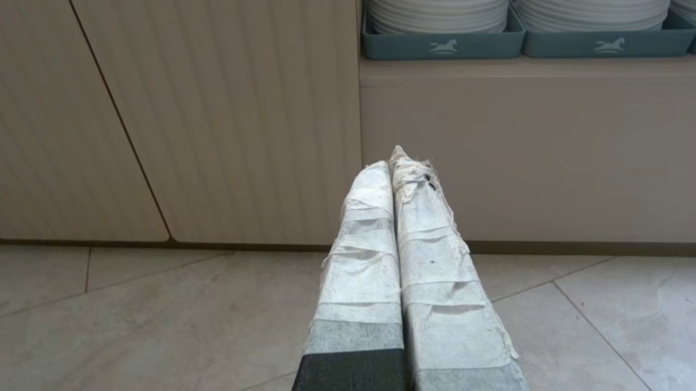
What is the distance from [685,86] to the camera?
71.1cm

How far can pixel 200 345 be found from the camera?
85.8 cm

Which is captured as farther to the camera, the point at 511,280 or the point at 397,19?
the point at 511,280

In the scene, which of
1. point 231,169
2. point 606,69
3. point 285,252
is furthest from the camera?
point 285,252

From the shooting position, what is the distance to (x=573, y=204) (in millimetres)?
877

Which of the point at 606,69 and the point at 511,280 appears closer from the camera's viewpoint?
the point at 606,69

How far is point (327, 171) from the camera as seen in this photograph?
846 millimetres

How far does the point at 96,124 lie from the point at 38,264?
0.447 metres

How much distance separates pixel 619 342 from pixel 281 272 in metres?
0.672

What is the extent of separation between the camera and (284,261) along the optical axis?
1.006 meters

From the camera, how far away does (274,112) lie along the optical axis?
77.2cm

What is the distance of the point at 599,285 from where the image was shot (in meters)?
0.907

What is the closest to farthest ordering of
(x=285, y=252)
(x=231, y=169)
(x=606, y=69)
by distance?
1. (x=606, y=69)
2. (x=231, y=169)
3. (x=285, y=252)

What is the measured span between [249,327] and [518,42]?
71.1 cm

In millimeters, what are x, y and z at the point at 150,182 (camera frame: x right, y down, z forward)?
(-388, -25, 895)

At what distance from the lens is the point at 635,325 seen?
2.754ft

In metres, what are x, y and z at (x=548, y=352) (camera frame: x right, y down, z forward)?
(0.362, 0.285, 0.809)

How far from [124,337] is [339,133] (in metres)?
0.578

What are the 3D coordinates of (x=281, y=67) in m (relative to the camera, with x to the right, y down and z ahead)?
(-0.106, -0.202, 0.717)

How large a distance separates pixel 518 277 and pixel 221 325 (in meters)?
0.608

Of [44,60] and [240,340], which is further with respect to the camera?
[240,340]

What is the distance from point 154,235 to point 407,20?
0.687 m

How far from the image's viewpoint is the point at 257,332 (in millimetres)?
874
